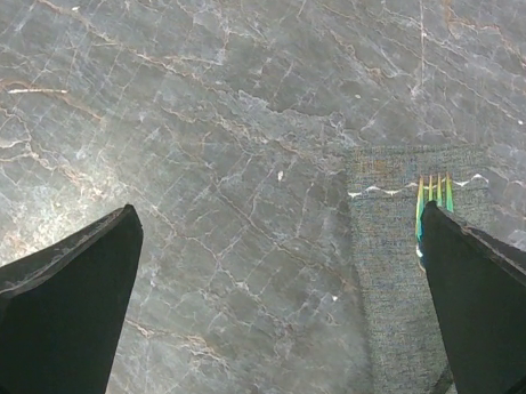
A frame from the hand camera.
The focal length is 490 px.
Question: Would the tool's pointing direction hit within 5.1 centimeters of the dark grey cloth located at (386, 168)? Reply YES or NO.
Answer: NO

